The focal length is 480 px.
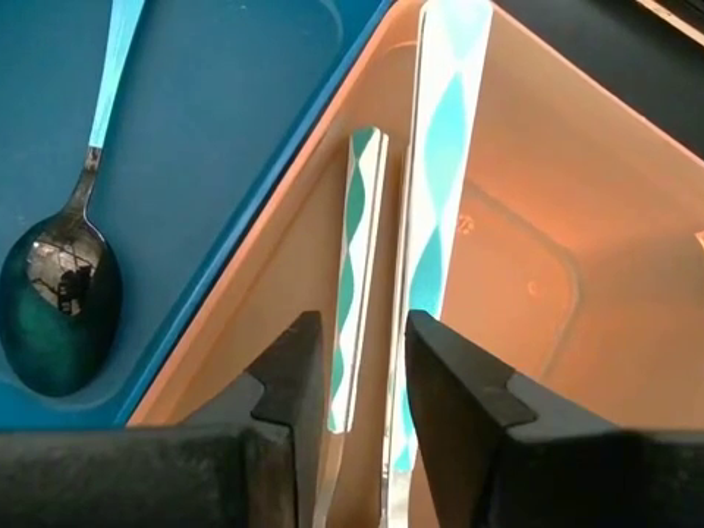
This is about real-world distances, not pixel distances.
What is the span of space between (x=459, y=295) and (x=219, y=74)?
116 millimetres

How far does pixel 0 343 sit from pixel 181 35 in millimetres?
116

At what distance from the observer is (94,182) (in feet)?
0.482

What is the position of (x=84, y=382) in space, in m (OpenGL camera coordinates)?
(-0.081, -0.036, -0.138)

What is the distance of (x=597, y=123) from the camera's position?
14.3 cm

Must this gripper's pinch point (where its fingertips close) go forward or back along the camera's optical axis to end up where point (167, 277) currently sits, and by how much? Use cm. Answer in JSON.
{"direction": "forward", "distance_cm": 4.1}

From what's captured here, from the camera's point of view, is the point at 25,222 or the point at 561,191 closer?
the point at 25,222

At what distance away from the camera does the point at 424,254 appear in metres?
0.119

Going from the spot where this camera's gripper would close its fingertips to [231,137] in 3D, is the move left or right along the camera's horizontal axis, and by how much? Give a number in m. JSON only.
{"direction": "left", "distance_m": 0.044}

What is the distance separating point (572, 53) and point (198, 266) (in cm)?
17.1

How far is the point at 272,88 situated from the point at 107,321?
0.095 m

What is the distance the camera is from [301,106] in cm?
16.9

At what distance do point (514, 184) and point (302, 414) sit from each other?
0.134 meters

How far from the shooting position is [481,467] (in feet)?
0.222

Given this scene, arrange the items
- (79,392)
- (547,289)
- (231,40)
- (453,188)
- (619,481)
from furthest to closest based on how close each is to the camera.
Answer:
(547,289)
(231,40)
(79,392)
(453,188)
(619,481)

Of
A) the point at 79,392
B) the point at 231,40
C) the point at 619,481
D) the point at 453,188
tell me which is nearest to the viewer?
the point at 619,481

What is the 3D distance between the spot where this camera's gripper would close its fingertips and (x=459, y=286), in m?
0.078

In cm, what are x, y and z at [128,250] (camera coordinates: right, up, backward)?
(-7.2, 0.4, -14.8)

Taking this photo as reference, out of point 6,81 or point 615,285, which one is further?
point 615,285

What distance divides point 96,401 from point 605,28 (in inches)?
9.46

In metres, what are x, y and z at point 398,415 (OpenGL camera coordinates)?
(0.012, -0.040, -0.128)

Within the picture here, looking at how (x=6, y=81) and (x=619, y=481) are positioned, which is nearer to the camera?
(x=619, y=481)

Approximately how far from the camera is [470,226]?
180 millimetres

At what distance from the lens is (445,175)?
0.384 ft

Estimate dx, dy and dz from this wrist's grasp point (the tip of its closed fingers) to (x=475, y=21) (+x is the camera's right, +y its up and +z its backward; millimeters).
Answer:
(26, 75, -3)

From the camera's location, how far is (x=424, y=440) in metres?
0.092

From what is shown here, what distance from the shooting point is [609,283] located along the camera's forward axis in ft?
0.602
